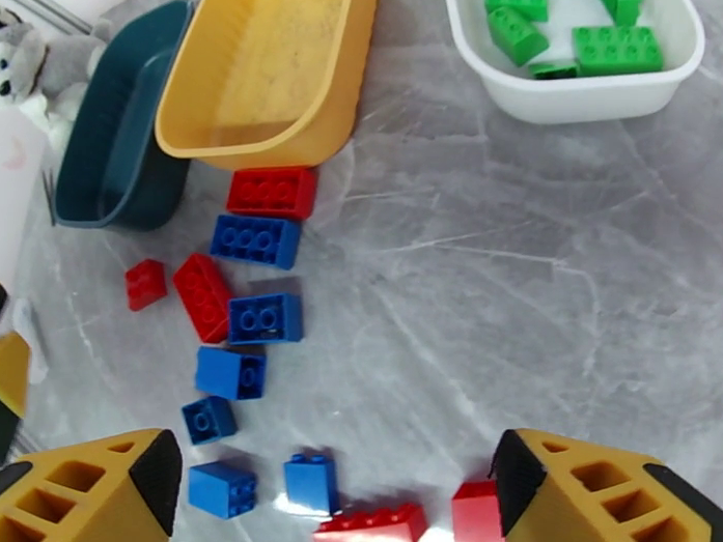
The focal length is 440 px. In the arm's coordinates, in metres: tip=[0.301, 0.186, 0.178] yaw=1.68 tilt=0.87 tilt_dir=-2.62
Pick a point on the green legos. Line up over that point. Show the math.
Green legos: pixel (618, 49)
Where the gripper would land: (465, 399)
Gap right in the picture ~ 0.135 m
Gap up in the picture ~ 0.198 m
Picture right, in the arm's axes = (cos(yaw), sin(yaw)) = (cos(1.68), sin(1.68)) = (-0.109, 0.994)
Picture up, in the arm's axes = (-sin(yaw), cos(yaw)) = (-0.994, -0.109)
Move = gap right * picture right + gap up * picture up = 0.135 * (-0.109, 0.994) + 0.198 * (-0.994, -0.109) = (-0.212, 0.113) m
Target = tip + move = (0.301, 0.186) + (-0.212, 0.113) = (0.089, 0.299) m
Distance to move = sqrt((-0.212)**2 + 0.113**2) = 0.240 m
Lined up before the move (within 0.02 m)? 0.240 >= 0.02, so no
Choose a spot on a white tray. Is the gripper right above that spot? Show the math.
White tray: pixel (583, 107)
Where the gripper would land: (465, 399)
Gap right in the picture ~ 0.093 m
Gap up in the picture ~ 0.153 m
Picture right, in the arm's axes = (cos(yaw), sin(yaw)) = (cos(1.68), sin(1.68)) = (-0.109, 0.994)
Picture up, in the arm's axes = (-sin(yaw), cos(yaw)) = (-0.994, -0.109)
Move = gap right * picture right + gap up * picture up = 0.093 * (-0.109, 0.994) + 0.153 * (-0.994, -0.109) = (-0.162, 0.076) m
Target = tip + move = (0.301, 0.186) + (-0.162, 0.076) = (0.139, 0.262) m
Distance to move = sqrt((-0.162)**2 + 0.076**2) = 0.179 m
Lined up (within 0.02 m)? 0.179 >= 0.02, so no
